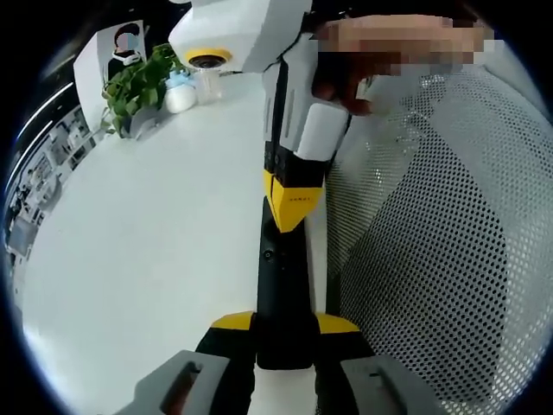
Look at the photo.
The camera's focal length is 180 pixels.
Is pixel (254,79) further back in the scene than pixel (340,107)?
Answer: yes
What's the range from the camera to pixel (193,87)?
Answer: 415 mm
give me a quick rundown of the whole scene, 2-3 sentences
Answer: Fisheye view over a white tabletop, with black and yellow gripper fingers at the bottom edge and a white, black and yellow device reaching down from the top toward a long black object. A grey perforated mesh surface fills the right side, and part of the top right is pixelated. At the upper left there's a green leafy plant beside a small white container with a blue top, with a cluttered room further back.
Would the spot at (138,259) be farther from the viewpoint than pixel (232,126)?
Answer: no
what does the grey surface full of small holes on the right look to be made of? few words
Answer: Perforated mesh, possibly metal or plastic
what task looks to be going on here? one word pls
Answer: Grasping
